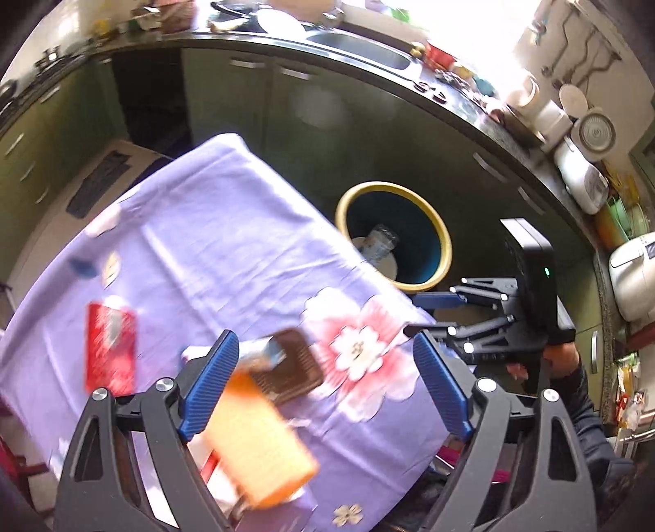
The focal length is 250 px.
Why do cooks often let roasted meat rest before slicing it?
Resting helps the meat keep more of its juices when it is cut.
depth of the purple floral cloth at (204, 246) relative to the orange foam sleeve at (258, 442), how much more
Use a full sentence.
Compared with the orange foam sleeve at (258, 442), the purple floral cloth at (204, 246) is farther from the lens by 0.136 m.
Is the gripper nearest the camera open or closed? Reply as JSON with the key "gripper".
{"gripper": "open"}
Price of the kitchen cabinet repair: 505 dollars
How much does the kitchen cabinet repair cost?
505 dollars
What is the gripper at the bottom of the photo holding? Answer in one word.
Nothing
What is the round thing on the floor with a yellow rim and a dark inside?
A trash bin
